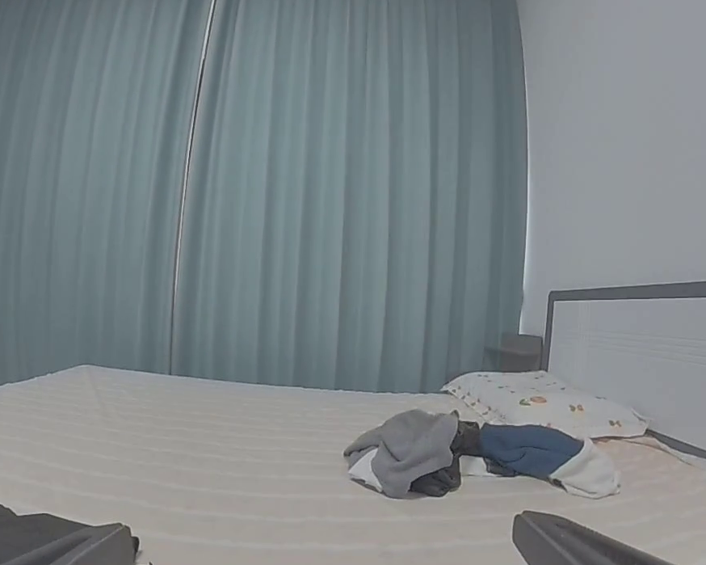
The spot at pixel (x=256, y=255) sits 6.3 feet from the camera.
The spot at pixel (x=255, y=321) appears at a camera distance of 6.2 feet.
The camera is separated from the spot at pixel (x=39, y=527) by 1.2 feet.
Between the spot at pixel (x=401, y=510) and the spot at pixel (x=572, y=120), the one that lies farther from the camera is the spot at pixel (x=572, y=120).
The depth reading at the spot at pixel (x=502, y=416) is 3.8 feet.
